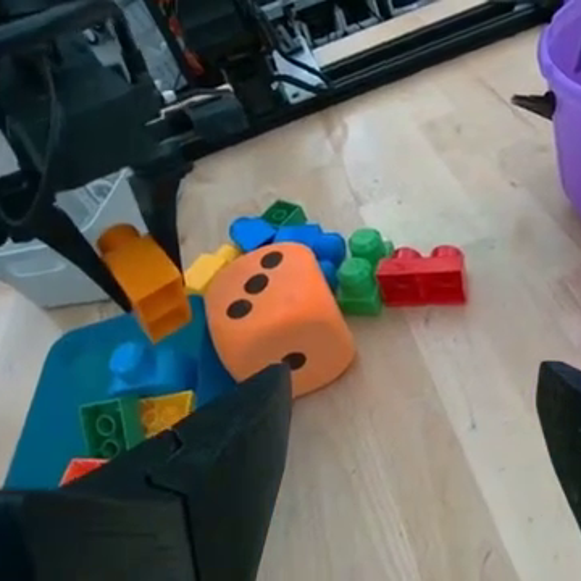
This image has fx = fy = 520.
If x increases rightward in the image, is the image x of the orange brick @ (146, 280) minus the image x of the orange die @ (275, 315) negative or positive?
negative
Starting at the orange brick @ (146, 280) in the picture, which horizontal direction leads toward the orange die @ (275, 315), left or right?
right
